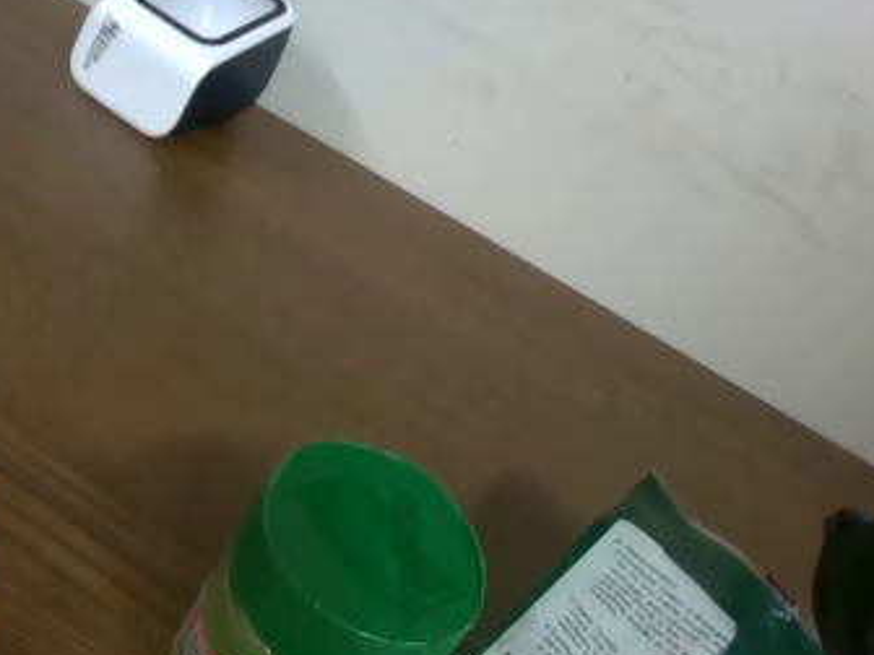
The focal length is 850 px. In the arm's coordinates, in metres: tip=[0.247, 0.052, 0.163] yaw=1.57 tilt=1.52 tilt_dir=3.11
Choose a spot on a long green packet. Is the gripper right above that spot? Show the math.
Long green packet: pixel (646, 622)
Spot straight below the gripper: below the picture
Offset right in the picture ≈ 0.147 m
Offset up in the picture ≈ 0.117 m
Picture right, in the arm's axes = (cos(yaw), sin(yaw)) = (cos(1.57), sin(1.57)) = (0.001, 1.000)
Picture up, in the arm's axes = (-sin(yaw), cos(yaw)) = (-1.000, 0.001)
Move = offset right * picture right + offset up * picture up = 0.147 * (0.001, 1.000) + 0.117 * (-1.000, 0.001) = (-0.117, 0.147) m
Goal = tip + move = (0.247, 0.052) + (-0.117, 0.147) = (0.130, 0.199) m
Length of the move = sqrt((-0.117)^2 + 0.147^2) = 0.188 m
Lined up (within 0.02 m)? 0.188 >= 0.02, so no
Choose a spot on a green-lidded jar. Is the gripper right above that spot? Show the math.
Green-lidded jar: pixel (373, 560)
Spot straight below the gripper: below the picture
Offset right in the picture ≈ 0.039 m
Offset up in the picture ≈ 0.084 m
Picture right, in the arm's axes = (cos(yaw), sin(yaw)) = (cos(1.57), sin(1.57)) = (0.001, 1.000)
Picture up, in the arm's axes = (-sin(yaw), cos(yaw)) = (-1.000, 0.001)
Move = offset right * picture right + offset up * picture up = 0.039 * (0.001, 1.000) + 0.084 * (-1.000, 0.001) = (-0.084, 0.039) m
Goal = tip + move = (0.247, 0.052) + (-0.084, 0.039) = (0.163, 0.091) m
Length of the move = sqrt((-0.084)^2 + 0.039^2) = 0.093 m
Lined up (within 0.02 m)? 0.093 >= 0.02, so no
